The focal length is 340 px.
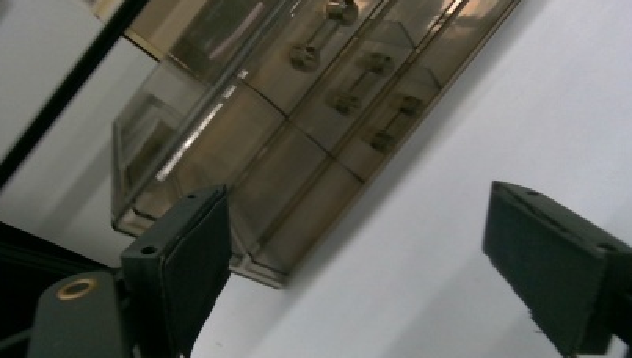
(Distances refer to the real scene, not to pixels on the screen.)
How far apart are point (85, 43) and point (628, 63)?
4.359 ft

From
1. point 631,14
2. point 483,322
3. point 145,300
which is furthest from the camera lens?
point 631,14

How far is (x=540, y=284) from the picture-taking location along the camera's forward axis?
0.08 meters

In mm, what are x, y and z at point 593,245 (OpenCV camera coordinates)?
(51, 12, 61)

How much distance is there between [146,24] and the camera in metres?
1.13

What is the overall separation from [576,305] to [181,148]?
0.448 feet

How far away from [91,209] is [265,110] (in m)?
1.38

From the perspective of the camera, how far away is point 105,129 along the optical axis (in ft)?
3.88

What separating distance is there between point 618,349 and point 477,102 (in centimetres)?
12.9

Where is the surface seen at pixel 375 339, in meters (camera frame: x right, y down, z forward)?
(0.028, 0.076, 0.159)

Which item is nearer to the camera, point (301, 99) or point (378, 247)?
point (301, 99)

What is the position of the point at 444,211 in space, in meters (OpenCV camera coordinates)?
(0.064, 0.016, 0.167)

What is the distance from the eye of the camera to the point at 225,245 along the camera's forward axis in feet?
0.31

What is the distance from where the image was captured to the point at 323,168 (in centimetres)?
18.1

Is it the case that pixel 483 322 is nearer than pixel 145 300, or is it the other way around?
pixel 145 300

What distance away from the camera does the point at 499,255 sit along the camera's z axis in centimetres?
9.2

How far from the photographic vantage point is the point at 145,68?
116.8 centimetres

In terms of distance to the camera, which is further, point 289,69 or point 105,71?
point 105,71

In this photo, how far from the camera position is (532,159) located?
0.15 meters

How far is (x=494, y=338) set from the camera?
0.426 ft

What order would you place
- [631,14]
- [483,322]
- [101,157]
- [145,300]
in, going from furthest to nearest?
[101,157] → [631,14] → [483,322] → [145,300]

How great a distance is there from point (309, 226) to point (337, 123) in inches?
2.42

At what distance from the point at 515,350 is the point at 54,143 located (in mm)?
1386
